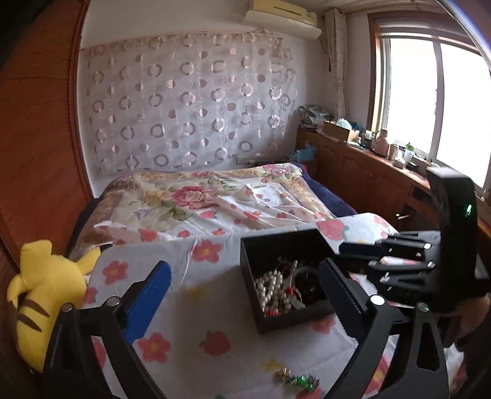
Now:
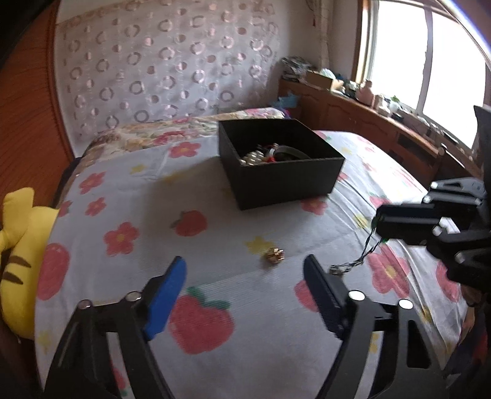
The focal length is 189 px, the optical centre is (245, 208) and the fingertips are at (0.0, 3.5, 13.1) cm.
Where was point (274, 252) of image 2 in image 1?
[284, 372]
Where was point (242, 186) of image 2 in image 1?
[262, 324]
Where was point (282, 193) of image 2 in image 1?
[296, 321]
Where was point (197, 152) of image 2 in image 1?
[219, 257]
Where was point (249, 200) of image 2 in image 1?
[267, 329]
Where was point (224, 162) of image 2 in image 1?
[245, 277]
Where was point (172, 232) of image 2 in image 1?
[201, 350]
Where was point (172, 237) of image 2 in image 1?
[200, 355]
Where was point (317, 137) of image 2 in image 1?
[333, 254]
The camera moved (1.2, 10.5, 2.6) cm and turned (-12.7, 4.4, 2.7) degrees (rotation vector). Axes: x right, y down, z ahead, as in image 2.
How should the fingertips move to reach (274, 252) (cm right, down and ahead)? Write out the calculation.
Same point in image 1: (284, 372)
Lens distortion: too large to triangulate
Estimated depth ≈ 16.1 cm
Right of the camera = (x - centre x) × depth / focal length = (274 - 245) × 16.1 / 189 = 2.5 cm
Down from the camera = (y - centre y) × depth / focal length = (252 - 208) × 16.1 / 189 = 3.7 cm
Offset = (right, down, depth) - fingertips = (2.5, 3.7, 16.1) - (0.0, 3.5, 13.1) = (2.5, 0.2, 3.0) cm
Is that point where the fingertips would close? no
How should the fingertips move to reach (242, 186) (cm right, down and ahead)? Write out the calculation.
Same point in image 1: (262, 324)
Lens distortion: too large to triangulate
Estimated depth ≈ 17.5 cm
Right of the camera = (x - centre x) × depth / focal length = (242 - 245) × 17.5 / 189 = -0.3 cm
Down from the camera = (y - centre y) × depth / focal length = (186 - 208) × 17.5 / 189 = -2.0 cm
Offset = (right, down, depth) - fingertips = (-0.3, -2.0, 17.5) - (0.0, 3.5, 13.1) = (-0.3, -5.5, 4.4) cm
Is that point where the fingertips would close? no
